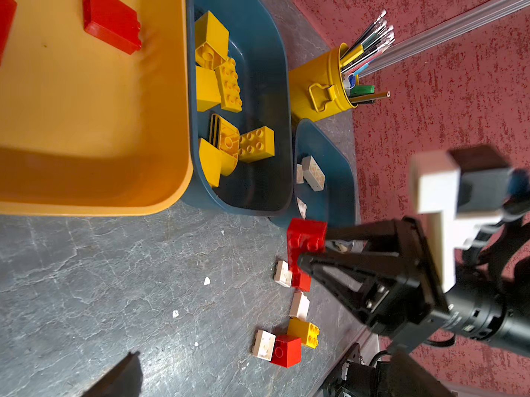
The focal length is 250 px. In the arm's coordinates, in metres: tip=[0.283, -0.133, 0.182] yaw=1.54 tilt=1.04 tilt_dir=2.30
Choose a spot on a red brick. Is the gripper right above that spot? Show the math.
Red brick: pixel (306, 234)
Going straight down, the gripper lands at: (90, 315)
Gap right in the image ≈ 0.113 m
Gap up in the image ≈ 0.062 m
Image right, in the arm's axes = (cos(yaw), sin(yaw)) = (cos(1.54), sin(1.54)) = (0.031, 1.000)
Image up, in the arm's axes = (-sin(yaw), cos(yaw)) = (-1.000, 0.031)
Move = gap right * image right + gap up * image up = 0.113 * (0.031, 1.000) + 0.062 * (-1.000, 0.031) = (-0.058, 0.115) m
New position = tip + move = (0.283, -0.133) + (-0.058, 0.115) = (0.225, -0.018) m
Length of the move = sqrt((-0.058)^2 + 0.115^2) = 0.129 m
Lined up (within 0.02 m)? 0.129 >= 0.02, so no
